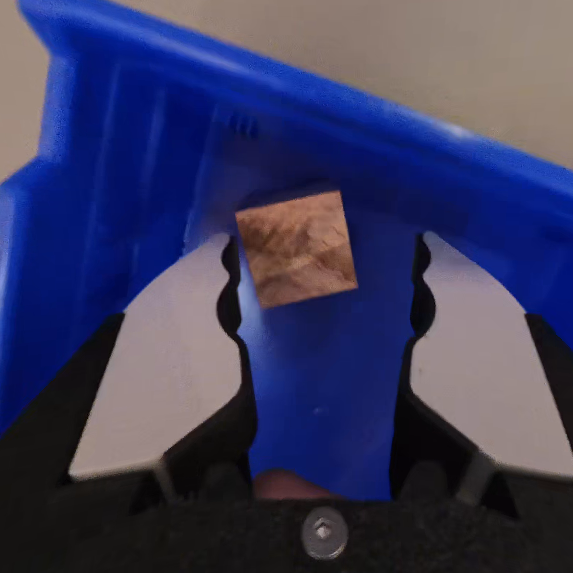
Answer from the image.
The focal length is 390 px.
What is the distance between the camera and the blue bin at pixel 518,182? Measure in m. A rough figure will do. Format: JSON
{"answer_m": 0.08}
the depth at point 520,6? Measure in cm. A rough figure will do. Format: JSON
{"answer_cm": 14}
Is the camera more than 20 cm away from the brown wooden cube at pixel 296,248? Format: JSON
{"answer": false}
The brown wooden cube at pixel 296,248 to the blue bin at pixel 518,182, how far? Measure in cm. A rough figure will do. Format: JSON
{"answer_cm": 8}
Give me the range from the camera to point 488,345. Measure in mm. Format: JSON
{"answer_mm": 78}
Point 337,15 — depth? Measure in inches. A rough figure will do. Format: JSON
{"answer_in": 6}
